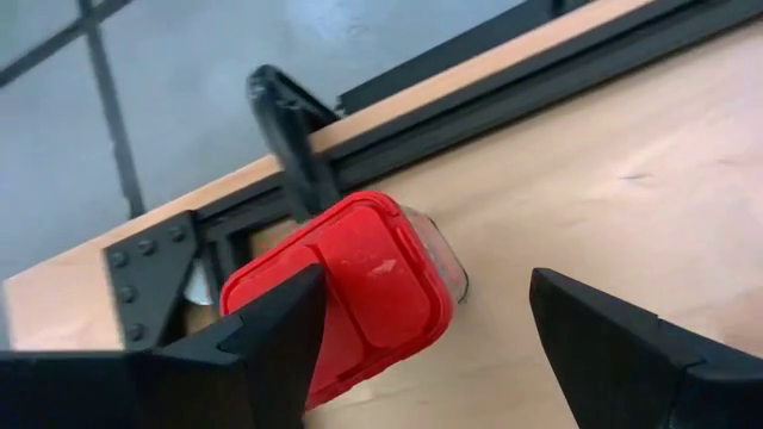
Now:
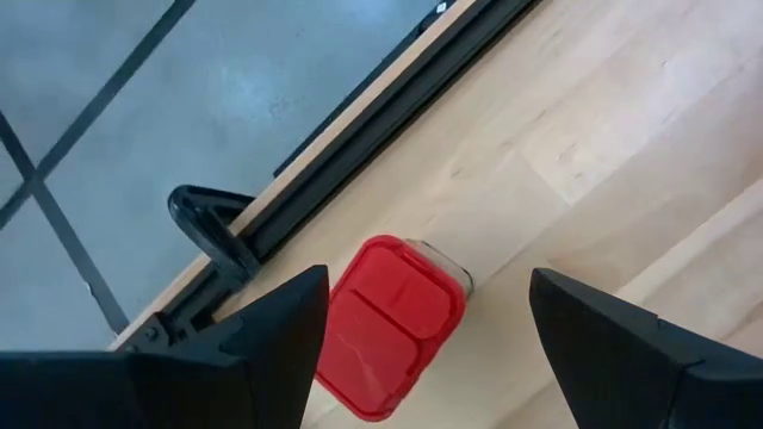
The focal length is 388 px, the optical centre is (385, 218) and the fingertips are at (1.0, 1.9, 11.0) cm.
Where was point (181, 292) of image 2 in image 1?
[229, 196]
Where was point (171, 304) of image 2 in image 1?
[211, 206]
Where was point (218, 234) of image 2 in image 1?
[298, 140]
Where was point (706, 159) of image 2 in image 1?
out of view
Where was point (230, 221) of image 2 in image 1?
[311, 131]
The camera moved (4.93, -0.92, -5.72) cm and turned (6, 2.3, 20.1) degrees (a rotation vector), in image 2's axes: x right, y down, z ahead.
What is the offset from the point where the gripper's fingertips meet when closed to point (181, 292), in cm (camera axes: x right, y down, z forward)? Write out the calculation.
Match in image 1: (229, 196)
Lens distortion: small
Without the rotation = (229, 196) rotated by (-6, -2.3, -20.1) degrees = (219, 295)
Parallax in x = 219 - 181 = 38 px
Pixels from centre = 219 - 385 = -166 px
Depth = (focal length * move right - pixels from centre * move ahead) / parallax = (388 * 4.93 - (-166) * (-5.72)) / 38 = (1912.84 - 949.52) / 38 = 963.32 / 38 = 25.4 cm
Right of the camera = (x - centre x) * depth / focal length = (181 - 385) * 25.4 / 388 = -13.4 cm
Down from the camera = (y - centre y) * depth / focal length = (292 - 218) * 25.4 / 388 = 4.8 cm
From the fingertips = (right, down, depth) - fingertips = (-13.4, 4.8, 25.4) - (1.0, 1.9, 11.0) = (-14.4, 2.9, 14.4) cm
Between the fingers? no
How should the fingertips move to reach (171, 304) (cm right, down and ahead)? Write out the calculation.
Match in image 1: (211, 206)
Lens distortion: small
Without the rotation = (211, 206) rotated by (-6, -2.3, -20.1) degrees = (204, 311)
Parallax in x = 204 - 171 = 33 px
Pixels from centre = 204 - 385 = -181 px
Depth = (focal length * move right - pixels from centre * move ahead) / parallax = (388 * 4.93 - (-181) * (-5.72)) / 33 = (1912.84 - 1035.32) / 33 = 877.52 / 33 = 26.6 cm
Right of the camera = (x - centre x) * depth / focal length = (171 - 385) * 26.6 / 388 = -14.7 cm
Down from the camera = (y - centre y) * depth / focal length = (304 - 218) * 26.6 / 388 = 5.9 cm
From the fingertips = (right, down, depth) - fingertips = (-14.7, 5.9, 26.6) - (1.0, 1.9, 11.0) = (-15.7, 4.0, 15.6) cm
Between the fingers? no
